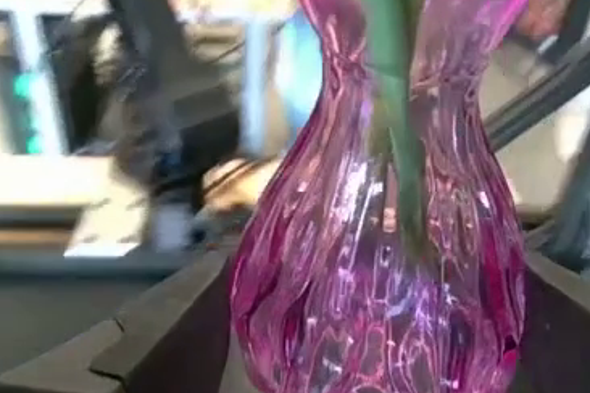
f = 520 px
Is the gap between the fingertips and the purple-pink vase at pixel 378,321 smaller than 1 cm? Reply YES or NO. NO
